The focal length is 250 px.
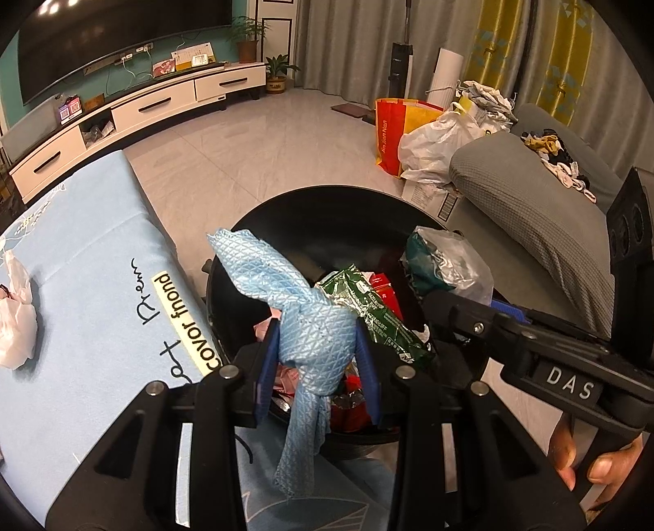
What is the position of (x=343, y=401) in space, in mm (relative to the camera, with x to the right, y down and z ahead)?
(20, 100, 162)

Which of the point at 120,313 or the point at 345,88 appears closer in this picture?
the point at 120,313

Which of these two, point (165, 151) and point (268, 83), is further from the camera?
point (268, 83)

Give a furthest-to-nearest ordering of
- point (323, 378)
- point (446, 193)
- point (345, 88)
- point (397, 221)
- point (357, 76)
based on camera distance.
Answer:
point (345, 88) > point (357, 76) > point (446, 193) > point (397, 221) > point (323, 378)

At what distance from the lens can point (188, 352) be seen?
0.453 feet

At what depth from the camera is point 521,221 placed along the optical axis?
39.7 centimetres

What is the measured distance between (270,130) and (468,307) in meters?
1.492

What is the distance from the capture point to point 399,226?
25.4cm

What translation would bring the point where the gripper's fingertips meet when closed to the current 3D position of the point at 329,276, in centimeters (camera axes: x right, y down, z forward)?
(1.5, -1.9, 15.2)

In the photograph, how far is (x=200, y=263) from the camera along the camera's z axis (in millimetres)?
703

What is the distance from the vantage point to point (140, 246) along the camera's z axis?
18.7 cm

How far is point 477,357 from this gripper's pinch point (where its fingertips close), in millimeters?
124

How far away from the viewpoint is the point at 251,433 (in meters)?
0.113

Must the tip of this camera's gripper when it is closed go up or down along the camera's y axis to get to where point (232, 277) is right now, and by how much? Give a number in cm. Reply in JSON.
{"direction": "up", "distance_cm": 2.6}

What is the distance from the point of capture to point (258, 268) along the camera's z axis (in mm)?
129

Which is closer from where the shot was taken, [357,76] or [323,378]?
[323,378]

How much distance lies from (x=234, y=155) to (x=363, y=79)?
1.378m

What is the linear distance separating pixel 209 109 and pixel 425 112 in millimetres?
1501

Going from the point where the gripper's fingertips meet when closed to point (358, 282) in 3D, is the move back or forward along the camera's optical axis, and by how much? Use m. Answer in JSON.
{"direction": "forward", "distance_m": 0.134}

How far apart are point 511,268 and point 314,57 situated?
238.7 cm

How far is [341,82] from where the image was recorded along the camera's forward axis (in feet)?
5.999

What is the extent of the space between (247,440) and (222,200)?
0.906m

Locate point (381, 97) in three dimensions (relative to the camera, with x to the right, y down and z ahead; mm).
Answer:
(525, -1334, 1653)

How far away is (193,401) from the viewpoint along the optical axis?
0.066 metres

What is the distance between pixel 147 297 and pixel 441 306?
19.9 centimetres

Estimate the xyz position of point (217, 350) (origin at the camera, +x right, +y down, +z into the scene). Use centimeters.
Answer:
(-6.0, 5.3, 13.6)

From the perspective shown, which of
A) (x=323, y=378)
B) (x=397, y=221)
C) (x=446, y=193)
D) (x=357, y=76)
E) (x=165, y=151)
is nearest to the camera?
(x=323, y=378)
